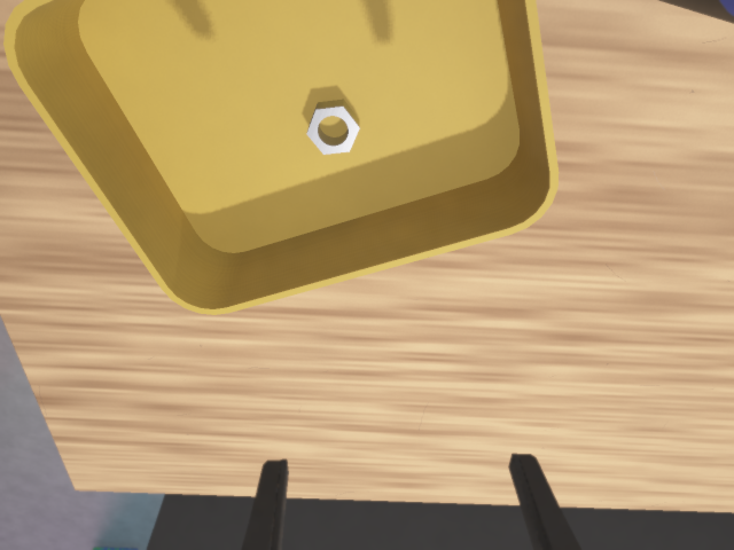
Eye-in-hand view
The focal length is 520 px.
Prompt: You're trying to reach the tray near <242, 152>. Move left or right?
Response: From what I can see, left.

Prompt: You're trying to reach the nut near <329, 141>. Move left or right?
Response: From what I can see, left.

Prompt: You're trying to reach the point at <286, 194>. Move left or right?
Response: From what I can see, left.

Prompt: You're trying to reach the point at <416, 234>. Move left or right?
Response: From what I can see, right.

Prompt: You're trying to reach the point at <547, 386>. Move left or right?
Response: From what I can see, right.

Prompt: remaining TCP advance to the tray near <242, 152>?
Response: I'd say 4.6 inches.

